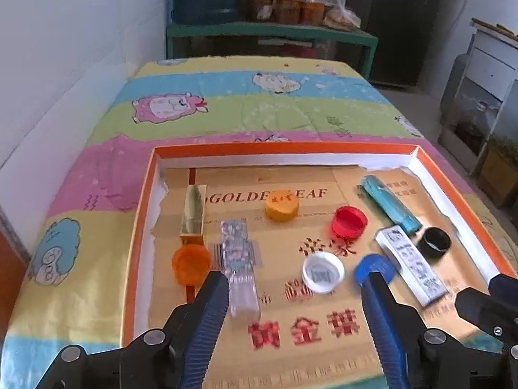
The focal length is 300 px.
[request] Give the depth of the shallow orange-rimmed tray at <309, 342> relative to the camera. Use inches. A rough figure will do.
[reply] 7 inches
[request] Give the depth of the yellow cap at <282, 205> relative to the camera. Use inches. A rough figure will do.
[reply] 10 inches
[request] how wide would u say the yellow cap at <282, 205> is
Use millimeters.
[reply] 29 millimeters
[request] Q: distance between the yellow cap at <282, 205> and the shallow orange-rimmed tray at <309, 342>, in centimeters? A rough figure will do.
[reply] 12 centimeters
